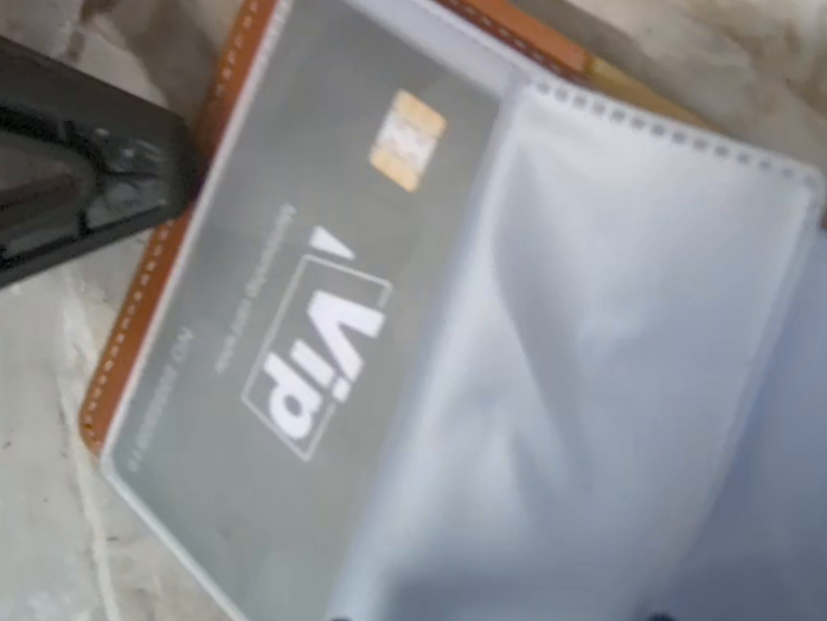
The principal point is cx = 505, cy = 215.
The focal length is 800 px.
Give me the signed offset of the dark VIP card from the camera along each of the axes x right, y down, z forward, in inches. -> (-1.4, 1.0, 4.8)
